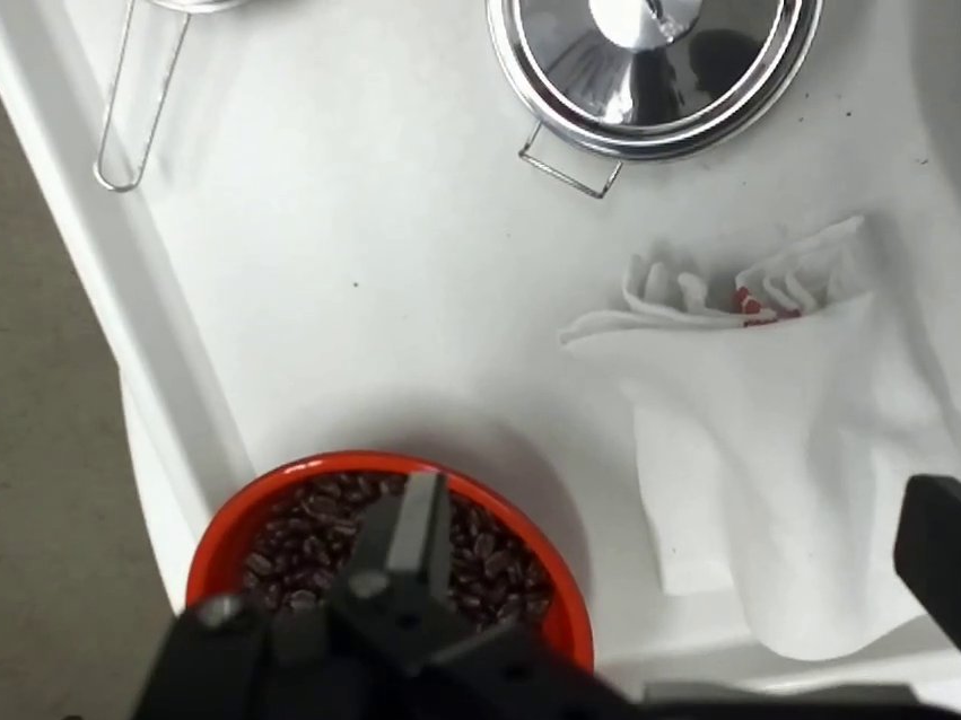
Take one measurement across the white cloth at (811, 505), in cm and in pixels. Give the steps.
True size ≈ 13.9 cm
Edges: (731, 313), (869, 642)
Size in the image = √((869 - 731)² + (642 - 313)²) = 357 px
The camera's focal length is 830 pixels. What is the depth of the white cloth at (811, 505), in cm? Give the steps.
Distance from the camera = focal length · true size / size in the image = 830 · 13.9 / 357 = 32.3 cm
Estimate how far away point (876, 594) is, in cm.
31.7
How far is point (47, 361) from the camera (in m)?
1.224
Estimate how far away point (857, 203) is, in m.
0.303
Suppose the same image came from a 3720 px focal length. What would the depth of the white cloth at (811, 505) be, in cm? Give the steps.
Distance from the camera = focal length · true size / size in the image = 3720 · 13.9 / 357 = 144.8 cm
